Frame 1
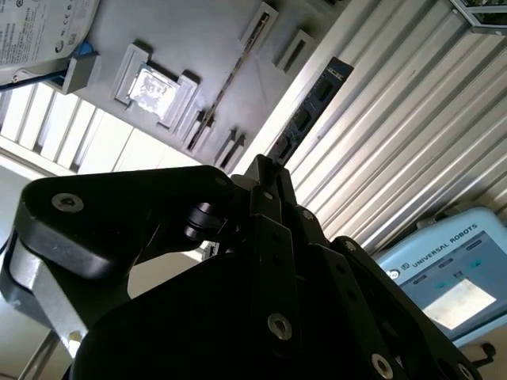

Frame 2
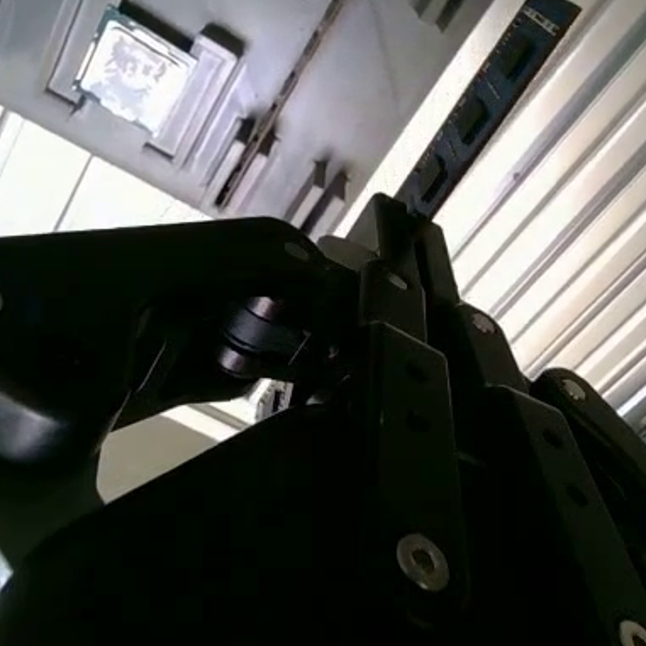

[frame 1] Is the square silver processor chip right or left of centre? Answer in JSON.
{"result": "left"}
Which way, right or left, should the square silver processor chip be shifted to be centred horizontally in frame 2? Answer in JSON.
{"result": "right"}
